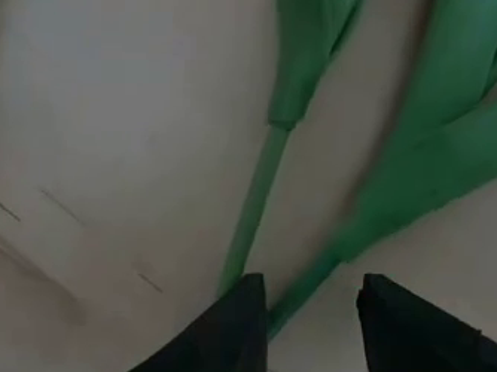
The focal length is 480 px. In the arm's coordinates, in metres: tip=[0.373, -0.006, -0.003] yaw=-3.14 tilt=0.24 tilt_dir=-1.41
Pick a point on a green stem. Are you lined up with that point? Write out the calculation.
Green stem: at (316, 281)
Going straight down, the gripper lands at: (318, 292)
Offset right in the image ≈ -0.001 m
Offset up in the image ≈ 0.002 m
Image right, in the arm's axes = (cos(yaw), sin(yaw)) = (cos(-3.14), sin(-3.14)) = (-1.000, -0.002)
Image up, in the arm's axes = (-sin(yaw), cos(yaw)) = (0.002, -1.000)
Move = offset right × image right + offset up × image up = -0.001 × (-1.000, -0.002) + 0.002 × (0.002, -1.000) = (0.001, -0.002) m
New position = tip + move = (0.373, -0.006) + (0.001, -0.002) = (0.374, -0.008) m
Distance to move = √(0.001² + (-0.002)²) = 0.002 m
Lined up (within 0.02 m)? 0.002 < 0.02, so yes
